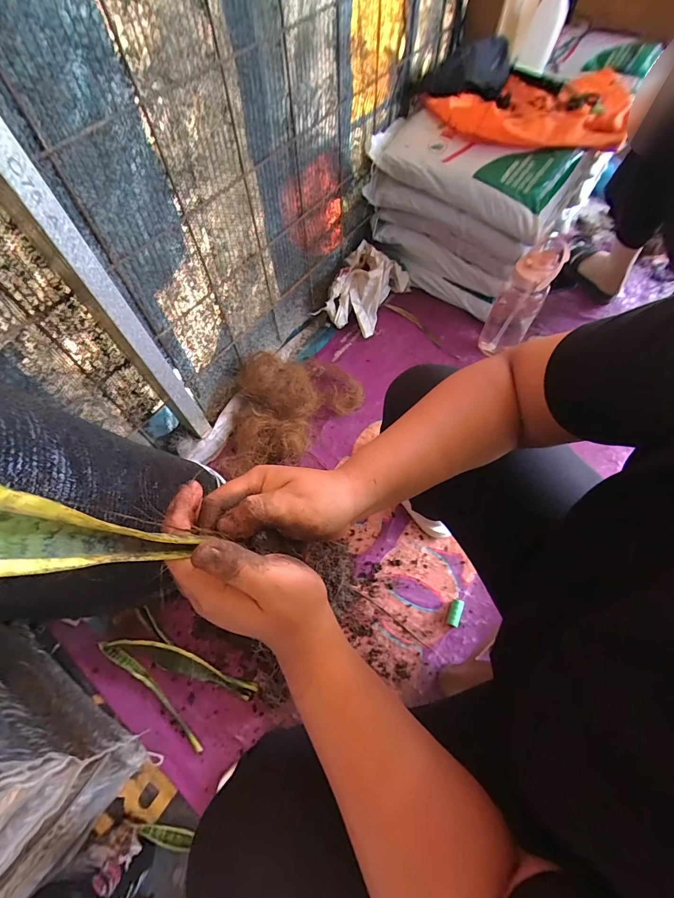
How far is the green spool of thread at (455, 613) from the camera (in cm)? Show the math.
Edges: (459, 598), (451, 627)
Physical span: about 6.0 cm
Span in the image = sqrt((459 - 451)^2 + (627 - 598)^2) = 30 px
Focal length: about 380 px
Distance from the camera = focal length * physical span / span in the image = 380 * 6.0 / 30 = 76.0 cm
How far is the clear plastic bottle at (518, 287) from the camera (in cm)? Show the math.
Edges: (556, 233), (487, 356)
Physical span: about 36.2 cm
Span in the image = sqrt((556 - 487)^2 + (356 - 233)^2) = 141 px
Distance from the camera = focal length * physical span / span in the image = 380 * 36.2 / 141 = 97.6 cm
